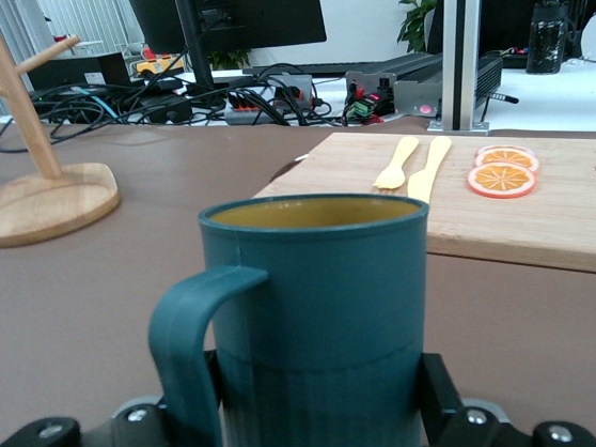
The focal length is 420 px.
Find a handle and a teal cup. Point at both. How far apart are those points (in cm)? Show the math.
Handle: at (182, 318), depth ≈ 9.2 cm
Teal cup: at (310, 291), depth ≈ 10.6 cm
Offset in the image plane ≈ 2.8 cm
Depth offset = 10.6 − 9.2 = 1.4 cm
Distance = √(offset in the image plane² + depth offset²) = √(2.8² + 1.4²) = 3.1 cm
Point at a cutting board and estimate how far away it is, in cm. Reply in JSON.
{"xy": [587, 217], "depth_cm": 30.7}
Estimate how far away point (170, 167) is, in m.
0.55
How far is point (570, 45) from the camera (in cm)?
96.0
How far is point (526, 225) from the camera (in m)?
0.31
